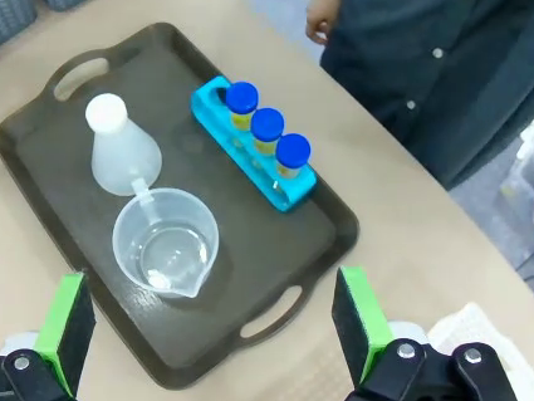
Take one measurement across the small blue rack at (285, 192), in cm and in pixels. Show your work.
Actual size ≈ 17.3 cm
Edge pixels: (199, 89), (303, 198)
Size in pixels = √((303 - 199)² + (198 - 89)²) = 151 px
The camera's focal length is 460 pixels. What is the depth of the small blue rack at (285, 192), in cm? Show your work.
Depth = focal length · actual size / size in pixels = 460 · 17.3 / 151 = 52.7 cm
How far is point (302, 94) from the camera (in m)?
0.596
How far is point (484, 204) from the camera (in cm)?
142.7
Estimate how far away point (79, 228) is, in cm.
51.8
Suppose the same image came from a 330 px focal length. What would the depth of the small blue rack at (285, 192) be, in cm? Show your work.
Depth = focal length · actual size / size in pixels = 330 · 17.3 / 151 = 37.8 cm
